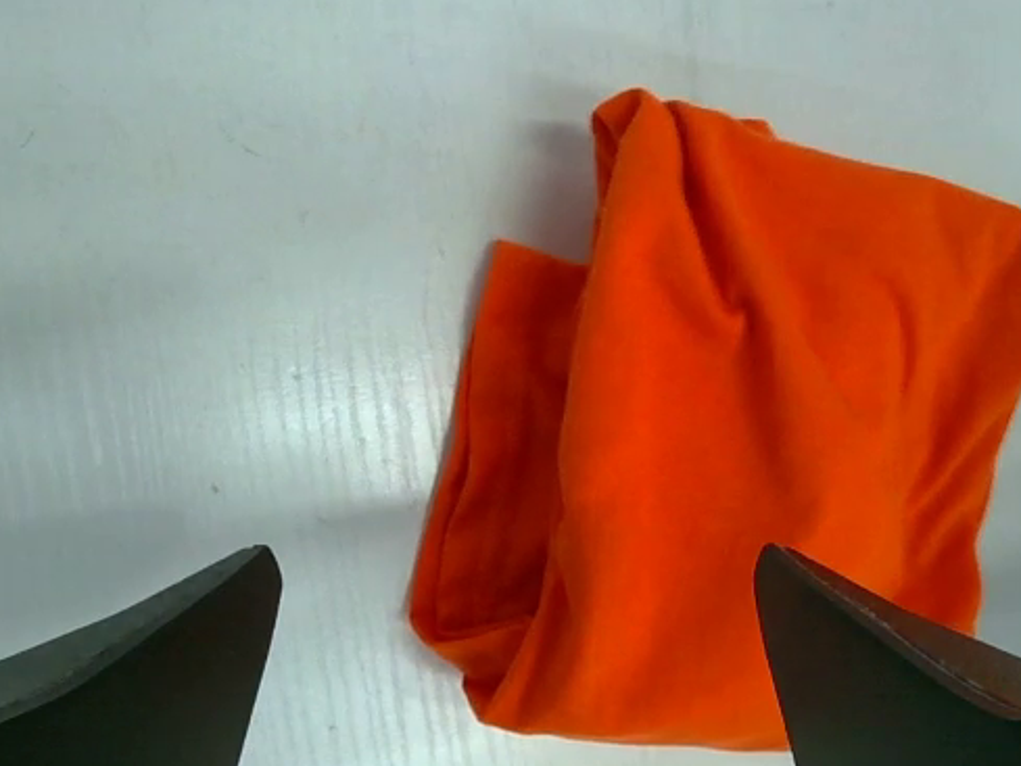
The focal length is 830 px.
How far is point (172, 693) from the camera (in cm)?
10.7
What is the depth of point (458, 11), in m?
0.23
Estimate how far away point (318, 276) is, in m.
0.22
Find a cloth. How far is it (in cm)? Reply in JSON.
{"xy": [798, 339], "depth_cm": 21.2}
